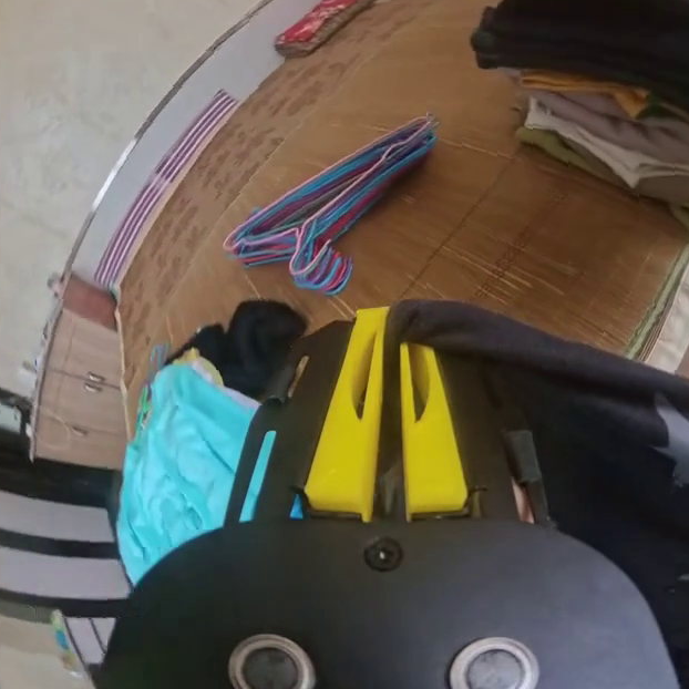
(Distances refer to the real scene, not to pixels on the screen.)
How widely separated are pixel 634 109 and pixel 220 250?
0.902 meters

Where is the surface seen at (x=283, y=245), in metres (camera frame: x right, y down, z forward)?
(-0.110, -0.169, 0.527)

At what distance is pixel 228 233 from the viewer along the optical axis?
2.704ft

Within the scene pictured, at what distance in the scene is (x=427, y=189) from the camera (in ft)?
1.474

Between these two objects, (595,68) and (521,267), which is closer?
(595,68)

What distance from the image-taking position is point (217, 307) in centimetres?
72.9

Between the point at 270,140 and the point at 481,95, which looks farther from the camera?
the point at 270,140

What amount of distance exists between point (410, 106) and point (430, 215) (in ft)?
1.111

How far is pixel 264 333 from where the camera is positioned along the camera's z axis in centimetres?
47.8

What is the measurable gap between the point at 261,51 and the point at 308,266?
1.744 metres

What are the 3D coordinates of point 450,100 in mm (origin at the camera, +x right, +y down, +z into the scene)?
(197, -490, 482)

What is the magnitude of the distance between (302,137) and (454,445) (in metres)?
0.935

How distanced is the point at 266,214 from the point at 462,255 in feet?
1.277

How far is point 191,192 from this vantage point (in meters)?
1.254

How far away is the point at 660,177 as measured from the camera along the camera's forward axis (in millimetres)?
196

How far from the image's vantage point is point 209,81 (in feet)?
4.001

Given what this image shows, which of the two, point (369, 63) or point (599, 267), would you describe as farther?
point (369, 63)

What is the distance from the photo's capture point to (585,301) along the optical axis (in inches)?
10.73

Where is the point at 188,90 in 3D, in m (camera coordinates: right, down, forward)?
(-0.886, -1.273, 1.204)

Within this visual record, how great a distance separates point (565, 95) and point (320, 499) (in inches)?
17.09

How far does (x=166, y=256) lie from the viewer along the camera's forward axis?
1153mm

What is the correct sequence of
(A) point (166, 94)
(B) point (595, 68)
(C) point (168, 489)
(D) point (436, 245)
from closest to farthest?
(B) point (595, 68), (D) point (436, 245), (C) point (168, 489), (A) point (166, 94)

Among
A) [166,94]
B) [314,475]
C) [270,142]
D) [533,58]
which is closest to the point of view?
[314,475]
